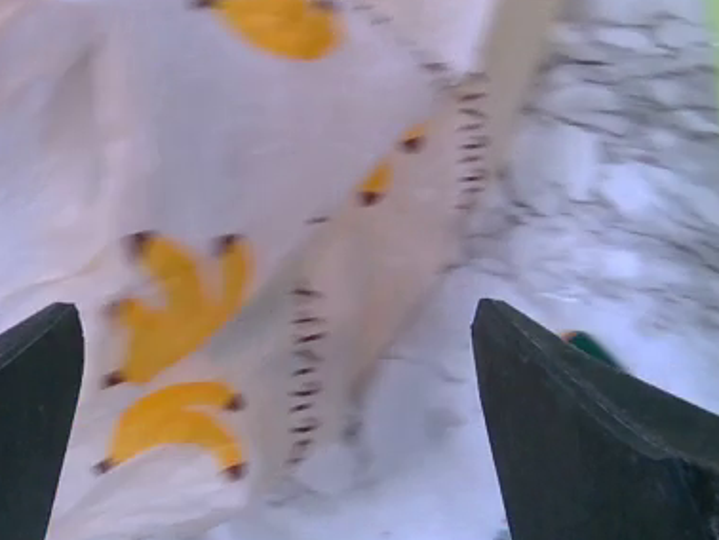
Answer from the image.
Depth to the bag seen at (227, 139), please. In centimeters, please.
20.0

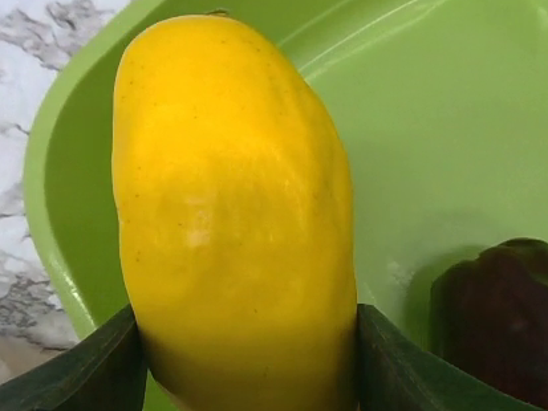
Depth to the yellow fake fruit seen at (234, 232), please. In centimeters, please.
11.2

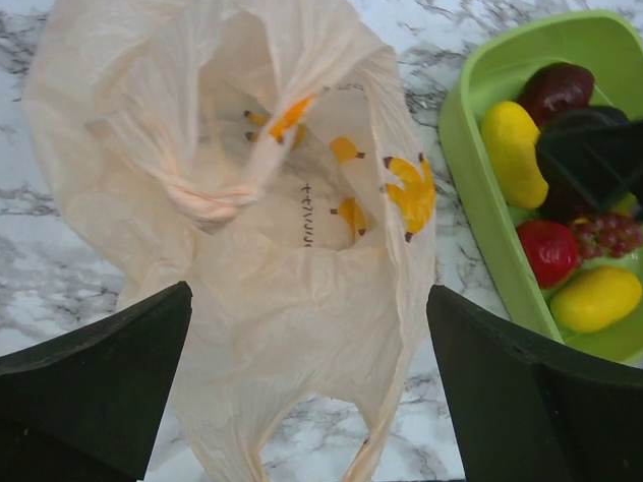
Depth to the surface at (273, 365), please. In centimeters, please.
29.2

